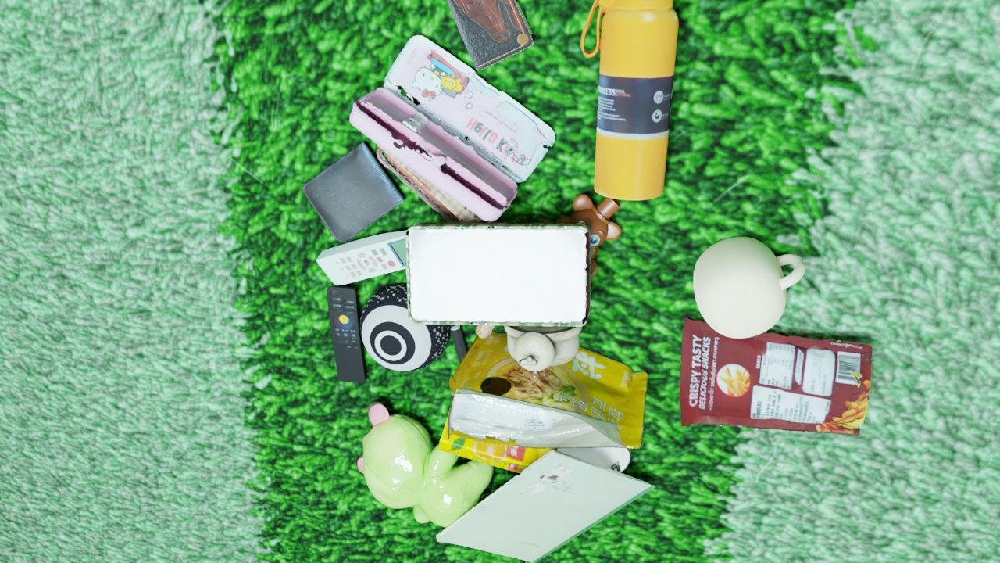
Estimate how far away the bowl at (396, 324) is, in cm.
93.4
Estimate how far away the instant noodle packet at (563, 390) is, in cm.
85.8
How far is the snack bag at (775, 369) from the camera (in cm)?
84.4
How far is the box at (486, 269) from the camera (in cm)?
80.0
